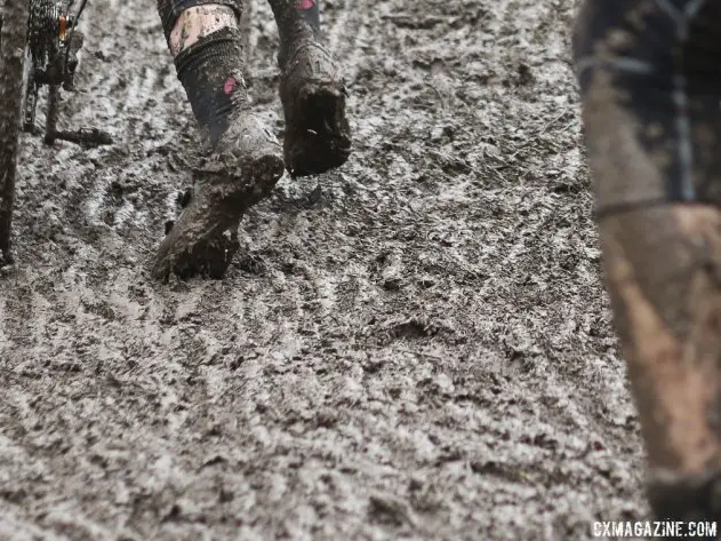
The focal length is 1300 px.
Question: What's the camera's distance to the sock at (214, 79)? Roughly is fine. Reply in plain English.
Answer: Somewhere near 1.9m.

Question: Quick one: depth of the muddy boot at (221, 200)? Roughly is fine. Reply in plain English.
Answer: Depth: 1.8m.

Question: Is pixel (370, 328) or pixel (149, 130) the nearer one? Reply in plain English.
Answer: Pixel (370, 328) is closest.

